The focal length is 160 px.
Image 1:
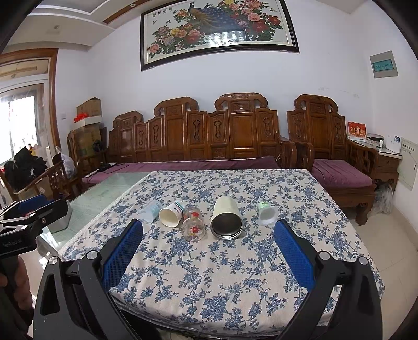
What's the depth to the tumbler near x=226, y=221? The tumbler near x=226, y=221 has a depth from the camera of 0.45 metres.
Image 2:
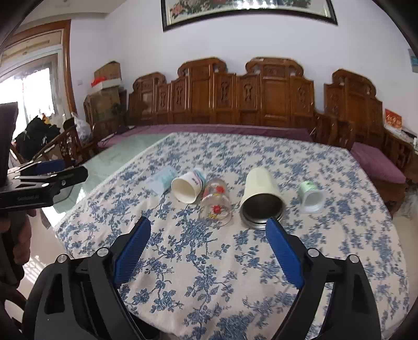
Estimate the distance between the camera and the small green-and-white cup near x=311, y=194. The depth of the small green-and-white cup near x=311, y=194 is 0.30 metres.
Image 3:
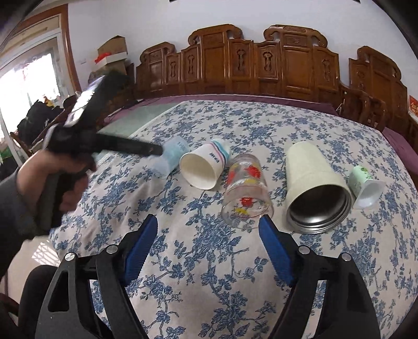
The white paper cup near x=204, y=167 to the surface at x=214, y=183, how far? The 3D distance between the white paper cup near x=204, y=167 and the surface at x=214, y=183 comes to 0.03 metres.
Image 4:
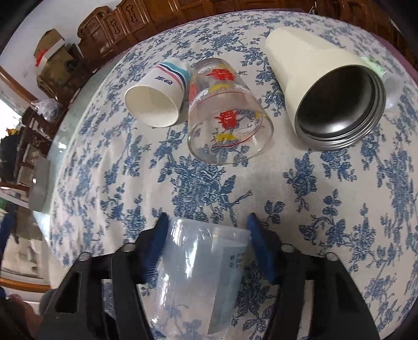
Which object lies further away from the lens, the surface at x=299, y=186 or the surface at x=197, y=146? Out of the surface at x=299, y=186 and the surface at x=197, y=146, the one further from the camera is the surface at x=197, y=146.
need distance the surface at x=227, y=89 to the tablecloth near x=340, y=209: The estimated distance from the tablecloth near x=340, y=209 to the surface at x=227, y=89 is 0.13 metres.
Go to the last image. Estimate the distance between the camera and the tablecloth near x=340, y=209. The depth of the tablecloth near x=340, y=209 is 0.10 metres.
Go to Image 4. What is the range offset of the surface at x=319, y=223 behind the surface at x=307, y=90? Behind the surface at x=307, y=90, at a greater camera distance, sits the surface at x=319, y=223, by 0.03 metres.
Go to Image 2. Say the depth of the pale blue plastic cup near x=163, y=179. The estimated depth of the pale blue plastic cup near x=163, y=179 from the camera is 0.43 metres.
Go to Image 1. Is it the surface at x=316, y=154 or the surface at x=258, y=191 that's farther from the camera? Between the surface at x=316, y=154 and the surface at x=258, y=191, the one lying at greater depth is the surface at x=316, y=154.
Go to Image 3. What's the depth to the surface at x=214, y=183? The surface at x=214, y=183 sits 0.26 metres from the camera.
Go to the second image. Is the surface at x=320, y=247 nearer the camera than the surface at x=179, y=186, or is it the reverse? Out of the surface at x=320, y=247 and the surface at x=179, y=186, closest to the camera is the surface at x=320, y=247.
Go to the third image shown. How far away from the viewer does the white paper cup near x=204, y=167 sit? Along the camera's viewing axis, the white paper cup near x=204, y=167 is 0.26 metres out.
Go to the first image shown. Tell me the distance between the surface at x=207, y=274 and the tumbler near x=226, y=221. A straight line from the surface at x=207, y=274 to the tumbler near x=226, y=221 would be 0.17 metres long.
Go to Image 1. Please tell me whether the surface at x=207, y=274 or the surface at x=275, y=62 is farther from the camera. Comparing the surface at x=207, y=274 with the surface at x=275, y=62, the object at greater depth is the surface at x=275, y=62.
